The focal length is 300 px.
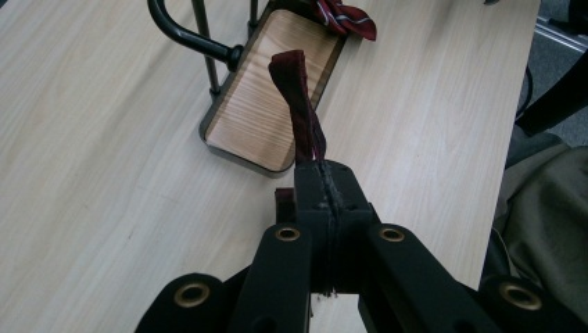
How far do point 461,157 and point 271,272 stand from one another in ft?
1.146

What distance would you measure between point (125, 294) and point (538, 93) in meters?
1.543

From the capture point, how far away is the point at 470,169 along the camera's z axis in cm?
34.4

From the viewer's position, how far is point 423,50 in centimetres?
38.1

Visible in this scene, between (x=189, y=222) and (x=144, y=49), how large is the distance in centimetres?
20.5

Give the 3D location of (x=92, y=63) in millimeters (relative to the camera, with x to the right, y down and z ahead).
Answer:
(-223, -115, 330)

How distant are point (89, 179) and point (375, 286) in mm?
317

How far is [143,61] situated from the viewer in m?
0.337

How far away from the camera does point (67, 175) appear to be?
296 mm

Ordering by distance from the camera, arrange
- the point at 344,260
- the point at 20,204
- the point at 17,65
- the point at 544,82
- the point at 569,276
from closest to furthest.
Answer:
the point at 344,260 < the point at 20,204 < the point at 17,65 < the point at 569,276 < the point at 544,82

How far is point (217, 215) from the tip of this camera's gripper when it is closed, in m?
0.211

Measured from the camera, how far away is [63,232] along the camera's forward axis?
282mm

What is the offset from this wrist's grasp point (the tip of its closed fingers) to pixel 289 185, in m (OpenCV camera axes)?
(-0.015, 0.012, 0.204)

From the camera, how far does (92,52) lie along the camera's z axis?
333 mm

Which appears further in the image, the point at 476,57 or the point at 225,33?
the point at 476,57

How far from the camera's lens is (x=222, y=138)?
0.312m

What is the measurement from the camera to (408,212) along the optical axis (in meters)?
0.323

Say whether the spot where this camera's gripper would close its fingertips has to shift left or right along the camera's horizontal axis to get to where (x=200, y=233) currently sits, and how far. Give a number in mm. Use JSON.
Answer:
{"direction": "left", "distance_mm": 102}

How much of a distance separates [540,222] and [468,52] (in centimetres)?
23.8

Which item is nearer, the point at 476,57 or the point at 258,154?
the point at 258,154

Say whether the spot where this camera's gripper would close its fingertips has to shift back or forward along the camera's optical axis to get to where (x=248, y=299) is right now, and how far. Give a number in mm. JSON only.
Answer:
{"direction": "back", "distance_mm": 60}

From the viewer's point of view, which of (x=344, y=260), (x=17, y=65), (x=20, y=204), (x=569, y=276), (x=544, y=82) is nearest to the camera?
(x=344, y=260)

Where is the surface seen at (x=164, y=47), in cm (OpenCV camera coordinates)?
(-14.9, -13.7, 34.4)

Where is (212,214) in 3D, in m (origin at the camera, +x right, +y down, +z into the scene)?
(-0.081, 0.048, 0.301)

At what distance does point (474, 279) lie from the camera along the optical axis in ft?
1.023

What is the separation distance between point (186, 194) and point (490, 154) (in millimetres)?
345

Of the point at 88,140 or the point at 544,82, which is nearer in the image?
the point at 88,140
